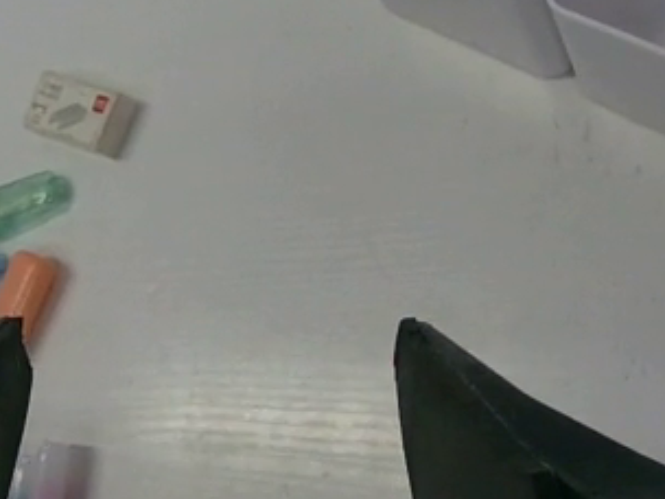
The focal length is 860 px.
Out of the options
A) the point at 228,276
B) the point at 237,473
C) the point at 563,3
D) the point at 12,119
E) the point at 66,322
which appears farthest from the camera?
the point at 12,119

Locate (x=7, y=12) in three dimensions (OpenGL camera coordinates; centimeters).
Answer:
(-18.1, 13.3, -46.0)

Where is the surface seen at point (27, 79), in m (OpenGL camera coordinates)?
(-0.162, 0.090, -0.441)

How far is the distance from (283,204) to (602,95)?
13.3cm

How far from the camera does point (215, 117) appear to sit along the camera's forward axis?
1.281 ft

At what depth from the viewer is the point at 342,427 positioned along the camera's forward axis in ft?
1.10

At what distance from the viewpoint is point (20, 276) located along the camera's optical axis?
1.281 ft

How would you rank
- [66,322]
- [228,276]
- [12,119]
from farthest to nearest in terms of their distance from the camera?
[12,119] > [66,322] > [228,276]

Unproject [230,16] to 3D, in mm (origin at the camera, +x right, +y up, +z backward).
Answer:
(-48, 110, -401)

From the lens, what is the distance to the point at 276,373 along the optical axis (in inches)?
13.76

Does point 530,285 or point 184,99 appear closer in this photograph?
point 530,285

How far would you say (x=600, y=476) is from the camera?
8.4cm

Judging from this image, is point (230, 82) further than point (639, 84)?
Yes

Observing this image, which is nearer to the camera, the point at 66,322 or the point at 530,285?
the point at 530,285

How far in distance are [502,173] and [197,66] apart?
0.509 feet

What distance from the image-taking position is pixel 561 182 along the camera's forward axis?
0.33 meters

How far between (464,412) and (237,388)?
259 mm

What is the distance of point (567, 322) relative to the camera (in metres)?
0.31

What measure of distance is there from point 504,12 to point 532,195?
72 millimetres

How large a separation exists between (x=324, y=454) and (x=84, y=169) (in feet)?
0.61

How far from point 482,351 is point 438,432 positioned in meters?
0.21

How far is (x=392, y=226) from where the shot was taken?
34.6cm

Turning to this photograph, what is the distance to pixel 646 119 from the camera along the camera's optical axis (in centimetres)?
31.2
